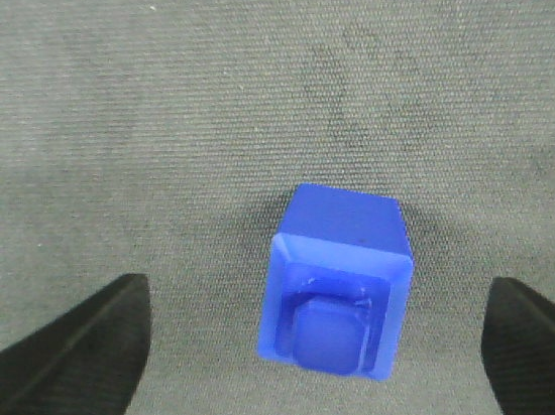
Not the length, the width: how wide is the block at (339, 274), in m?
Looks like 0.044 m.
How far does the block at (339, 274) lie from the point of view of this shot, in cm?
15.2 cm from the camera.
